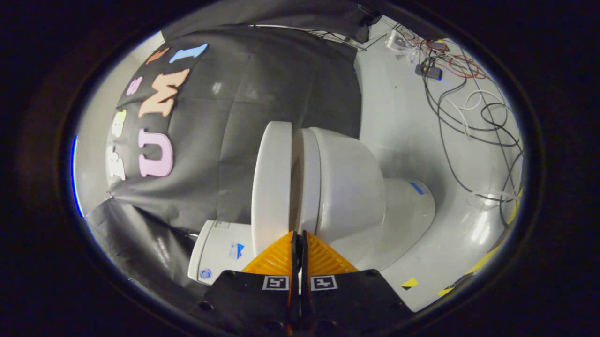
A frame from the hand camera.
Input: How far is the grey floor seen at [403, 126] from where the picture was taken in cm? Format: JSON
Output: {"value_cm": 45.9}
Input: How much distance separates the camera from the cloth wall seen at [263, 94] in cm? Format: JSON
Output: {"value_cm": 58.4}
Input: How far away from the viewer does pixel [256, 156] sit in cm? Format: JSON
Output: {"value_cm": 65.7}
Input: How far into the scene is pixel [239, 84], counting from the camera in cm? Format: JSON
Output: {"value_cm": 54.7}
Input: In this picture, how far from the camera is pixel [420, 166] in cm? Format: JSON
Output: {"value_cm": 38.4}
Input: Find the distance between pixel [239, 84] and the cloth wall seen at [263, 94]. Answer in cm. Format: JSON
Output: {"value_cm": 13.6}
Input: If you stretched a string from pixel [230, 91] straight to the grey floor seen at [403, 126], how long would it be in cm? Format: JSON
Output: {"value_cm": 75.1}
